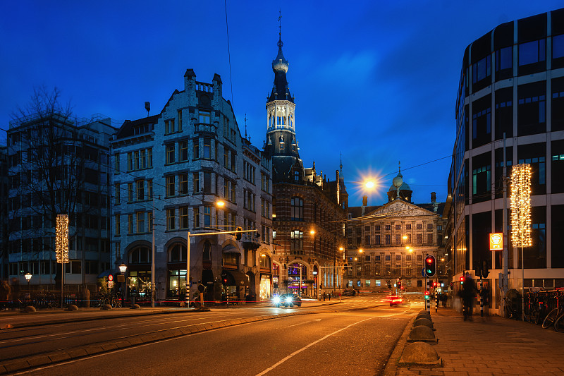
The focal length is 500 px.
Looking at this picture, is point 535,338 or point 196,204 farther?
point 196,204

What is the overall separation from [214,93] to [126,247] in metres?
18.6

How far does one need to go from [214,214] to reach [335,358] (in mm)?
38866

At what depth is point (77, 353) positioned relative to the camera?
1127 cm

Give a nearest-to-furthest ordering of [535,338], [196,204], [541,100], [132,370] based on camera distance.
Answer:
[132,370] < [535,338] < [541,100] < [196,204]

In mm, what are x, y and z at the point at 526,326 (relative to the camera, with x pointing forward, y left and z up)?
(20203, -9855, -5558)

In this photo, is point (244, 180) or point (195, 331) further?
point (244, 180)

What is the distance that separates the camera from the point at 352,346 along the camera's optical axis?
13.5m

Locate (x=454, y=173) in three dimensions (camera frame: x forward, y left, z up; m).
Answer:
(59.56, -20.44, 1.76)

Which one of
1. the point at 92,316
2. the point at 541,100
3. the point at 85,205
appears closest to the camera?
the point at 92,316

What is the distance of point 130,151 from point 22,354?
147 feet

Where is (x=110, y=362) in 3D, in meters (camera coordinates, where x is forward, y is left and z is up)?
(10.55, 3.60, -3.67)

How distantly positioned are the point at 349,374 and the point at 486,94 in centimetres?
3297

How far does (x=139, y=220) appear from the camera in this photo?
172ft

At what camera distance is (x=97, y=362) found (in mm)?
10656

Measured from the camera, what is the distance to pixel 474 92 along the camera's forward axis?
39156mm

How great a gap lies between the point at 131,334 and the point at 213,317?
9.36 meters

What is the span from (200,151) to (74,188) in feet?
45.1

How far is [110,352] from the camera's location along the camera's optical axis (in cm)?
1202

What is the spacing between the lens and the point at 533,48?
35156mm

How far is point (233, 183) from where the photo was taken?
178 ft

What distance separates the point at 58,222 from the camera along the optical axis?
35938 millimetres

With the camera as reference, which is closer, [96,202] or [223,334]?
[223,334]
